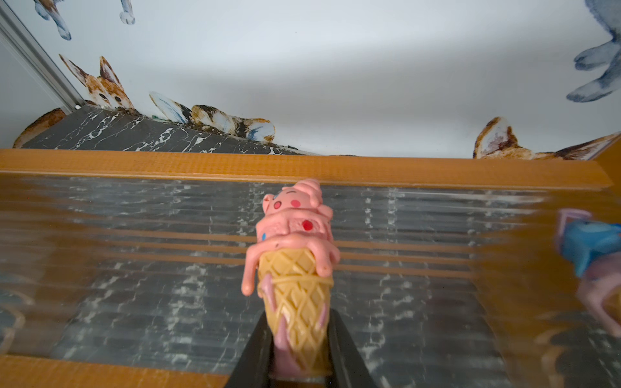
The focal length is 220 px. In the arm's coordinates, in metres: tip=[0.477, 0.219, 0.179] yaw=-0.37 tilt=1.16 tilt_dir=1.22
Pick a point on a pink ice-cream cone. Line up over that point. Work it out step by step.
Pink ice-cream cone: at (296, 268)
Where the gripper would land: (302, 320)
Offset right in the picture ≈ -0.001 m
Offset up in the picture ≈ 0.008 m
Picture right, in the arm's axes = (cos(yaw), sin(yaw)) = (cos(-0.37), sin(-0.37)) = (0.932, -0.362)
Picture up, in the arm's axes = (-sin(yaw), cos(yaw)) = (0.362, 0.932)
Move = offset right * picture right + offset up * picture up = -0.001 * (0.932, -0.362) + 0.008 * (0.362, 0.932) = (0.002, 0.008) m
Goal = tip + move = (0.477, 0.219) + (0.002, 0.008) = (0.479, 0.227) m
Length of the move = sqrt(0.002^2 + 0.008^2) = 0.008 m
Already lined up (within 0.02 m)? 0.008 < 0.02, so yes
